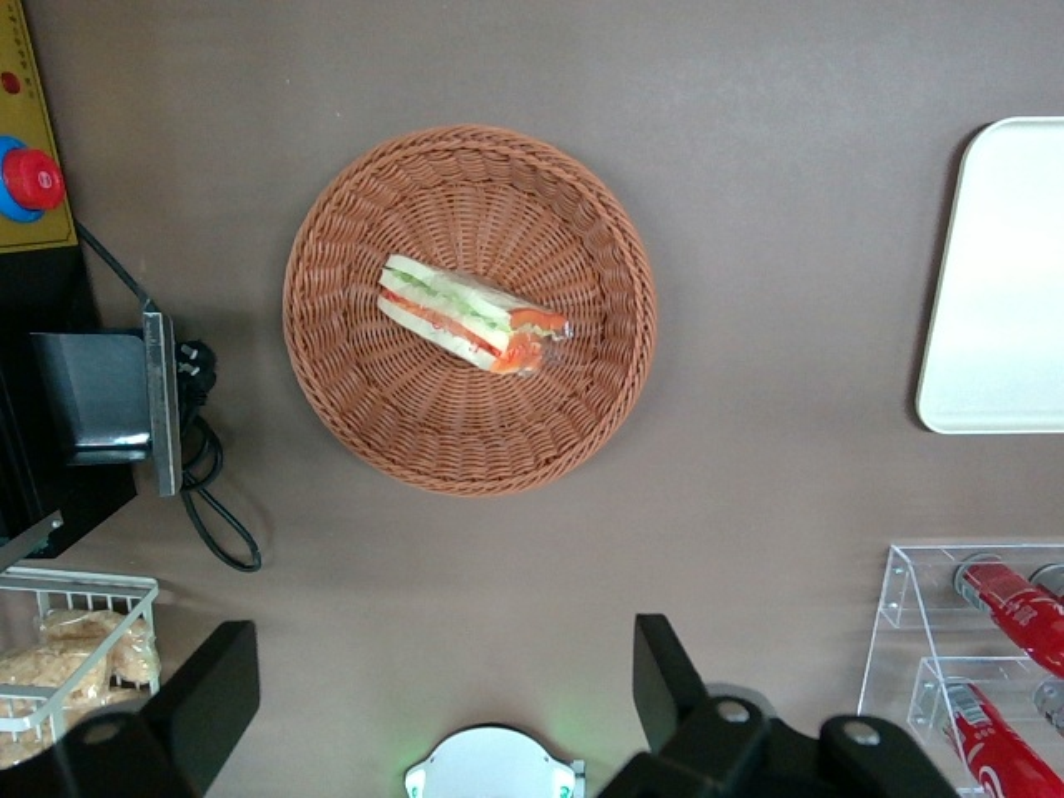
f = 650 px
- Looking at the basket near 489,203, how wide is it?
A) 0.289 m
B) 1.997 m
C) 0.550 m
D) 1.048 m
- A
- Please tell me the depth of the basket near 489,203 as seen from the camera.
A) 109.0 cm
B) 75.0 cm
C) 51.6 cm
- C
